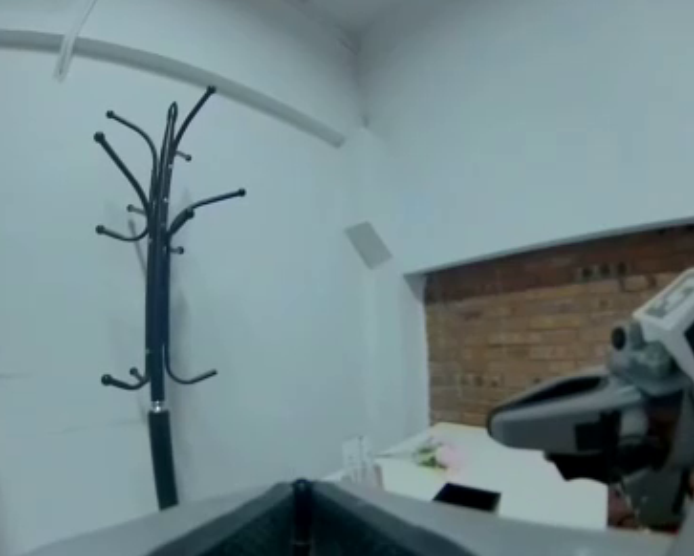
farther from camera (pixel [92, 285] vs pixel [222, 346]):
Pixel [222, 346].
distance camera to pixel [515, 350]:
109 cm.
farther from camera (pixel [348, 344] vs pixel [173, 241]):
Pixel [348, 344].
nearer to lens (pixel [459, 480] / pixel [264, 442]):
Pixel [459, 480].
